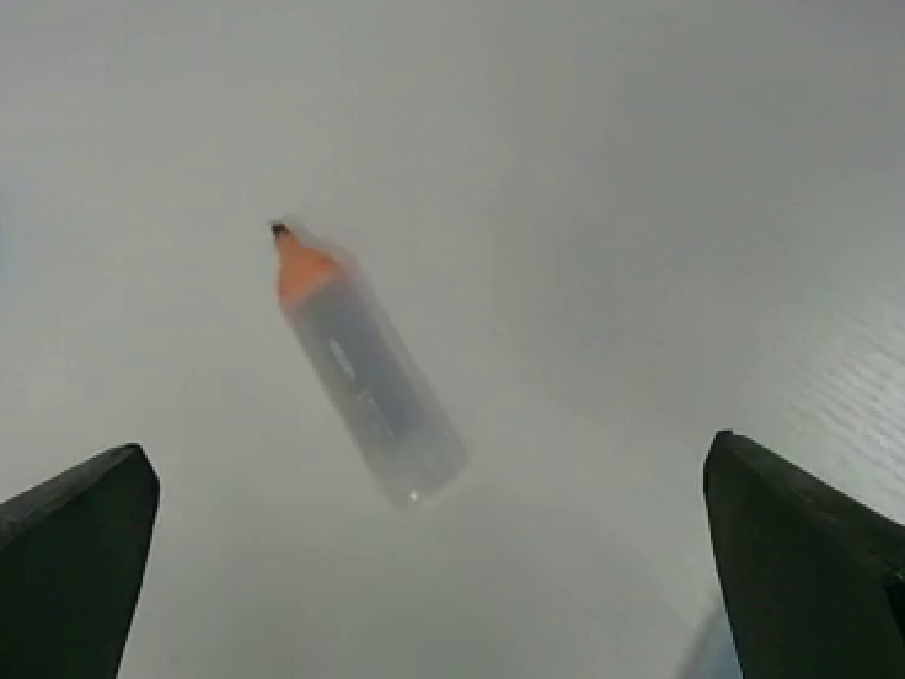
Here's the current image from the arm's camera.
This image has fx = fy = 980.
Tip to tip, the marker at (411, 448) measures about 100 mm.
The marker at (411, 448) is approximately 27 mm in width.
